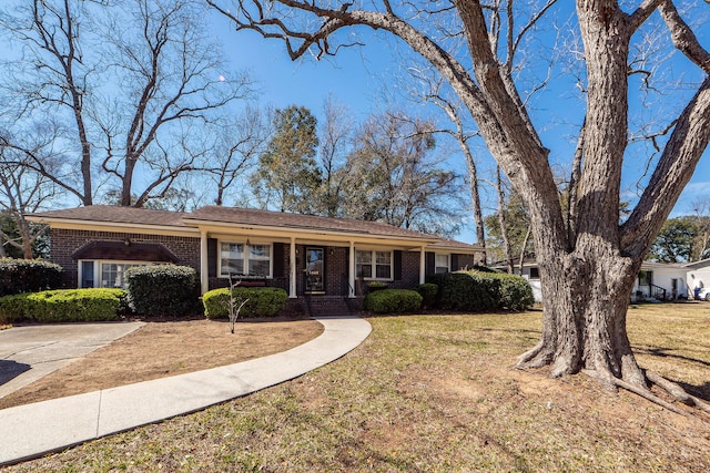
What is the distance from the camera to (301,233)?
1097 centimetres

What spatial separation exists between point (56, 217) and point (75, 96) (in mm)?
14023

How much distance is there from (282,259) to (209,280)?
2.61m

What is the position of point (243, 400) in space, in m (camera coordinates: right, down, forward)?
(-1.19, 1.76, 3.48)

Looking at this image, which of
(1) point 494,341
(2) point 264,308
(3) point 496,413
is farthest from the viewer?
(2) point 264,308

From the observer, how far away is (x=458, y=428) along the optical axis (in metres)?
2.96

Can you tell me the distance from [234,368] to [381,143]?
771 inches

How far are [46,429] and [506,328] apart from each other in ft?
28.1

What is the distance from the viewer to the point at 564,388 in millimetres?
3746

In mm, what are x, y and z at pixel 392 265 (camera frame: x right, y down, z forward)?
(1664, 1291, 14547)

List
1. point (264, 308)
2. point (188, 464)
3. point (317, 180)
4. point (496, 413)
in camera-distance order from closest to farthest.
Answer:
point (188, 464)
point (496, 413)
point (264, 308)
point (317, 180)

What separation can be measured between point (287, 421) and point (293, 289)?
815cm

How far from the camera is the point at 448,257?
16.2 metres

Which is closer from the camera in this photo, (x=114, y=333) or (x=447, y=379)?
(x=447, y=379)

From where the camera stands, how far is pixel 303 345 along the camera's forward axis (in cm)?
603

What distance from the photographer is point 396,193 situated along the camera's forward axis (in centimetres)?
2216

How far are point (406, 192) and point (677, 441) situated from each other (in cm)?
1992

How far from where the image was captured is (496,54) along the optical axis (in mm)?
7406

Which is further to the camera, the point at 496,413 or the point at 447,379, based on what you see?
the point at 447,379

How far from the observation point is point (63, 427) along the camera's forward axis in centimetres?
278

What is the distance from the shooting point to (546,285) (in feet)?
14.0

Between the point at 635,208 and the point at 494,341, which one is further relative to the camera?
the point at 494,341

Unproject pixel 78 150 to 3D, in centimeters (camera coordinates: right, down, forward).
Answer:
(-1646, -515, 1933)
